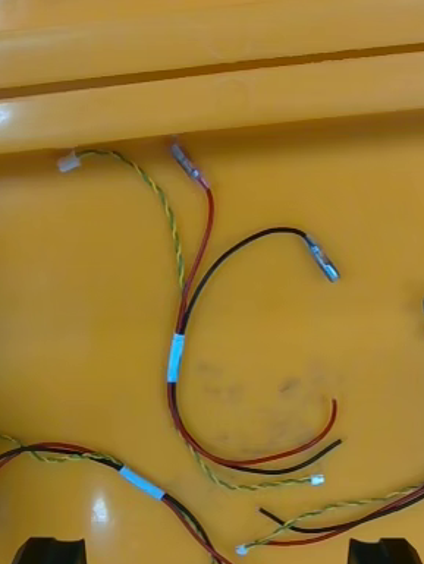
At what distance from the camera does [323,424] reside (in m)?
0.261

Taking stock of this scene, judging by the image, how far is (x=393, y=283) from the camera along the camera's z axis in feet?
0.789

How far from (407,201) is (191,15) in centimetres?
11.9

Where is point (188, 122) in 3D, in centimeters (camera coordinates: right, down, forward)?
(-0.7, -4.5, 16.4)

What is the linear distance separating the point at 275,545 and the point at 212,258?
147 millimetres

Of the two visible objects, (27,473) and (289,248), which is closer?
(289,248)

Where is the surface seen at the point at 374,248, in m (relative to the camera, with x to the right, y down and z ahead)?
(0.067, -0.014, 0.237)

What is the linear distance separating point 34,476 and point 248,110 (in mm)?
205

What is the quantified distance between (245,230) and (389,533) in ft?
0.538

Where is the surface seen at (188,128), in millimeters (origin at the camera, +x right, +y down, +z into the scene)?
(-7, -44, 165)

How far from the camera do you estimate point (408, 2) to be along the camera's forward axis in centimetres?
15.3

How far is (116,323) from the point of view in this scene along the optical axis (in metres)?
0.252

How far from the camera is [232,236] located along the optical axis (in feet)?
0.782

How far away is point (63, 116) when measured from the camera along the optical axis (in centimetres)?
16.5

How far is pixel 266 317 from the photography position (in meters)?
0.247

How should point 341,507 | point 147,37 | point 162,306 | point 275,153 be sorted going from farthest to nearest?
1. point 341,507
2. point 162,306
3. point 275,153
4. point 147,37

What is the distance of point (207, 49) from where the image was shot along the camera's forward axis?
15.8cm

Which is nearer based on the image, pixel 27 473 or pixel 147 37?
pixel 147 37

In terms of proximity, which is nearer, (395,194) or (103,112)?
(103,112)

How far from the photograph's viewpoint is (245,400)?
0.851ft

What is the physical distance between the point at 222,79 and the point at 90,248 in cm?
10.7

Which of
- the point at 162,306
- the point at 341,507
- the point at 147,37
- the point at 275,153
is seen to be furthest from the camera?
the point at 341,507

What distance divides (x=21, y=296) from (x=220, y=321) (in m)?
0.087
